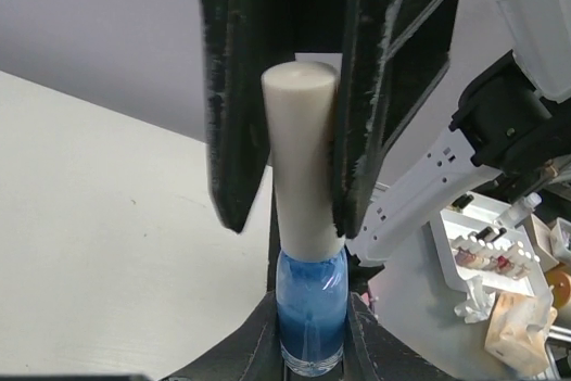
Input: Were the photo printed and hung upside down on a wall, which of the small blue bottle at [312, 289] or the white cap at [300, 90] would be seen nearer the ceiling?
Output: the small blue bottle
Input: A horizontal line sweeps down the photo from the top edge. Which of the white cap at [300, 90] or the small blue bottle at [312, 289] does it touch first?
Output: the white cap
